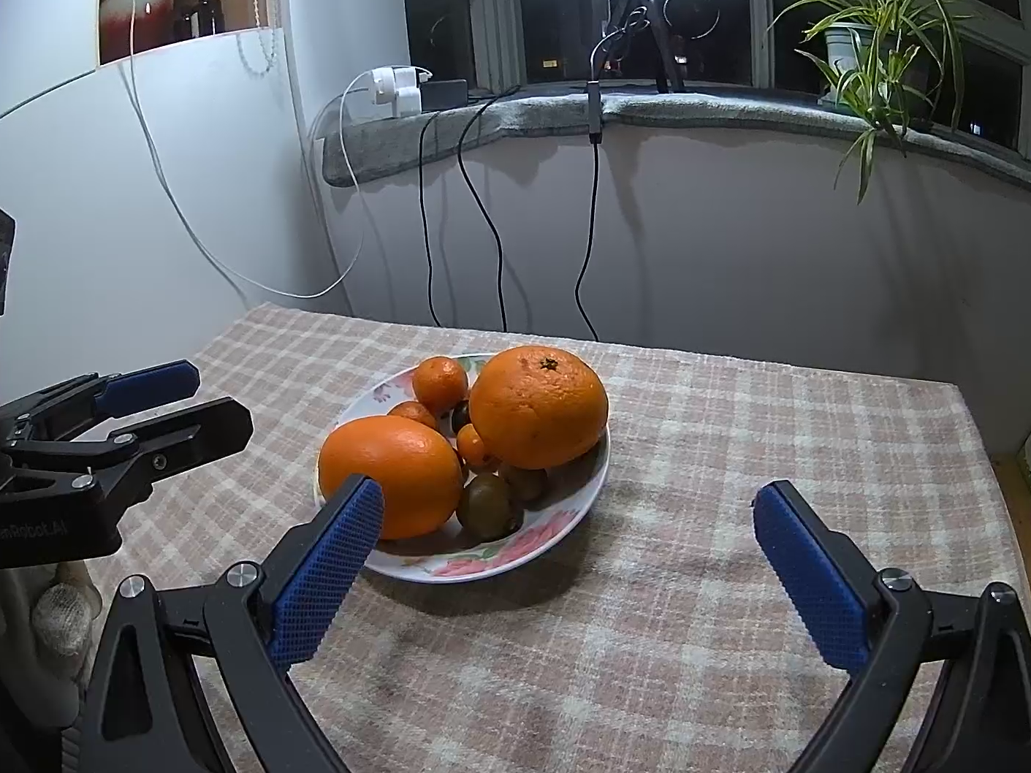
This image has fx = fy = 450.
Query: Tell me if the large orange at [535, 401] is wider than 1 inch.
A) No
B) Yes
Result: B
Query: From the camera, how far is the floral plate at [446, 556]?
A) 5 inches
B) 8 inches
Result: B
Query: What distance separates the large orange at [535, 401] from the camera?
A) 12 inches
B) 8 inches
Result: B
